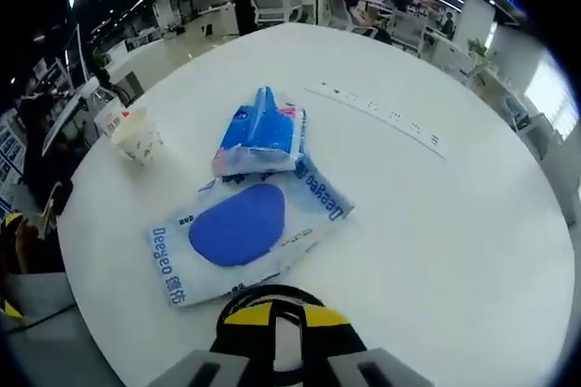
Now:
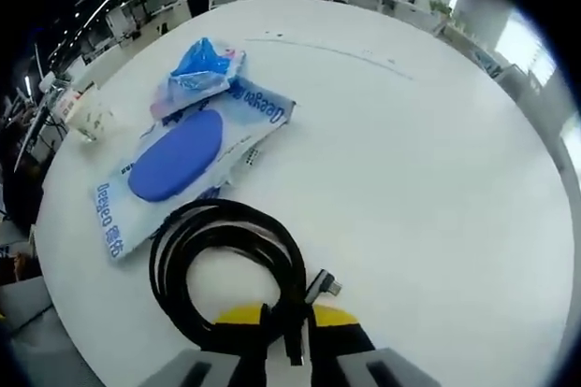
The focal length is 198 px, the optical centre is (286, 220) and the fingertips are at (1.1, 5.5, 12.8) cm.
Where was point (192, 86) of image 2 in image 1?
[259, 157]
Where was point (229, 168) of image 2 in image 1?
[292, 258]
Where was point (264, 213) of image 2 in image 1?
[313, 297]
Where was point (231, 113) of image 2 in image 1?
[293, 196]
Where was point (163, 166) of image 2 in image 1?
[228, 236]
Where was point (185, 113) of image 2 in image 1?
[247, 178]
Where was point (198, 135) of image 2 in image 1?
[262, 213]
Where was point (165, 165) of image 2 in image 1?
[230, 235]
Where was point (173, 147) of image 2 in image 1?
[237, 217]
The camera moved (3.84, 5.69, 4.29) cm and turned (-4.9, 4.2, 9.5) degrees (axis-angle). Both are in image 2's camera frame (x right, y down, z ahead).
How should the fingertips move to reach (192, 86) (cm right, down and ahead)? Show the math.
Same point in image 1: (259, 157)
Lens distortion: too large to triangulate
Depth by eye: about 14.5 cm
Right of the camera: about -9.2 cm
Down from the camera: about -13.2 cm
From the fingertips = (right, down, depth) - fingertips = (-9.2, -13.2, 14.5) - (1.1, 5.5, 12.8) = (-10.3, -18.7, 1.7) cm
Is that point where the fingertips would close? no
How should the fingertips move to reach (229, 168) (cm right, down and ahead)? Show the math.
Same point in image 1: (292, 258)
Lens distortion: small
Without the rotation = (292, 258) rotated by (4.9, -4.2, -9.5) degrees = (282, 240)
Disparity in y = 240 - 168 = 72 px
Pixels from centre = 240 - 220 = 20 px
Depth = (focal length * move down - pixels from centre * move ahead) / disparity = (198 * 5.69 - 20 * 4.29) / 72 = (1126.62 - 85.8) / 72 = 1040.82 / 72 = 14.5 cm
Right of the camera: about -4.4 cm
Down from the camera: about -4.0 cm
From the fingertips = (right, down, depth) - fingertips = (-4.4, -4.0, 14.5) - (1.1, 5.5, 12.8) = (-5.5, -9.5, 1.7) cm
Is that point where the fingertips would close? no
